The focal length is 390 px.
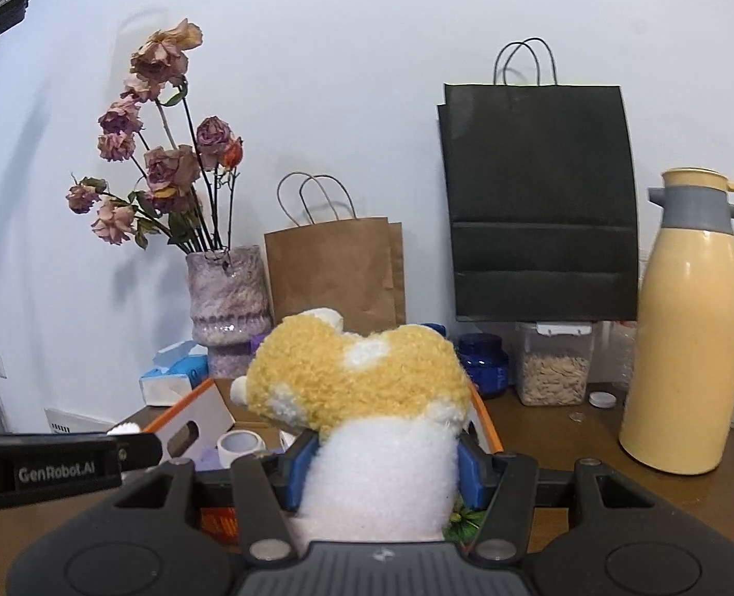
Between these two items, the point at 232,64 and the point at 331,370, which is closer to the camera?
the point at 331,370

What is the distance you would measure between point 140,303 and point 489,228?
711 millimetres

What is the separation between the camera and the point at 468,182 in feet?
1.53

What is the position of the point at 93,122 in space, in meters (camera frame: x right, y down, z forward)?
(-0.684, -0.465, 0.710)

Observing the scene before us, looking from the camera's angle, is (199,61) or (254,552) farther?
(199,61)

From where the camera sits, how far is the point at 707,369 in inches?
9.96

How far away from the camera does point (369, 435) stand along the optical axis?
0.373 ft

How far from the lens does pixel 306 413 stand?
5.33 inches

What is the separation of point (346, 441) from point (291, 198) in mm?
570

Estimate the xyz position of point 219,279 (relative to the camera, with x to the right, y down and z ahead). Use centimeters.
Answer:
(-22.0, -3.1, 54.5)

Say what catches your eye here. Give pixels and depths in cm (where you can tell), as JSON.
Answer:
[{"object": "yellow thermos", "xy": [694, 335], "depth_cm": 26.1}, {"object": "black paper bag", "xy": [539, 201], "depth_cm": 44.6}, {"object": "yellow-and-white plush toy", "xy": [358, 377], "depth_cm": 13.1}, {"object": "white cap", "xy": [125, 429]}]

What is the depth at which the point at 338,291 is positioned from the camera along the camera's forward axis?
0.56 m

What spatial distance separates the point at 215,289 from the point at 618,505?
562 mm

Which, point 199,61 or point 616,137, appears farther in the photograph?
point 199,61

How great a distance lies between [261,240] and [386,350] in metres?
0.56

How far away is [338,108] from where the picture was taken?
590mm

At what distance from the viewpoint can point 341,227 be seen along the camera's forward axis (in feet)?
1.80

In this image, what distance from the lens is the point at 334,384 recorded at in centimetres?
13.3
